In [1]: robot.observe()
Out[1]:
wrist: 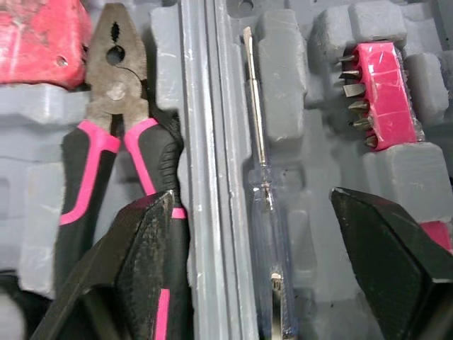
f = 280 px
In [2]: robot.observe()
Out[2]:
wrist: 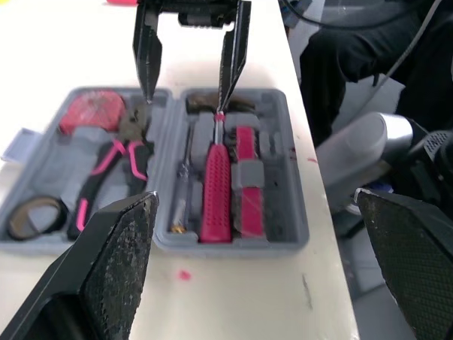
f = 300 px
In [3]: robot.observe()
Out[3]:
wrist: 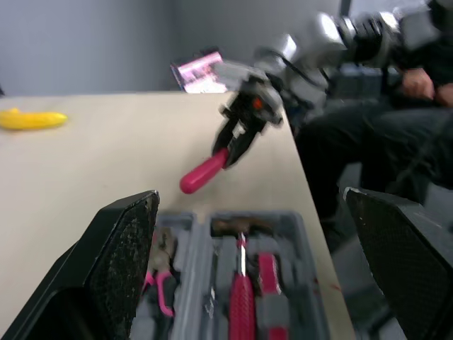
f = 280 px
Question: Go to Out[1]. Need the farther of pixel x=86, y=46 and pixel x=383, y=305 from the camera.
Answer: Pixel x=86, y=46

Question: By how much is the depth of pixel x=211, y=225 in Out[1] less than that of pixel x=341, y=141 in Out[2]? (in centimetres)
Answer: 33.6 centimeters

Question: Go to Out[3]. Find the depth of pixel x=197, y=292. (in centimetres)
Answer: Approximately 25.9 centimeters

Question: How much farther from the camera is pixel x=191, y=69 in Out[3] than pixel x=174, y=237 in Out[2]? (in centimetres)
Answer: 77.6 centimeters

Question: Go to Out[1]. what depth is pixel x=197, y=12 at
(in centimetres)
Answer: Approximately 12.5 centimeters

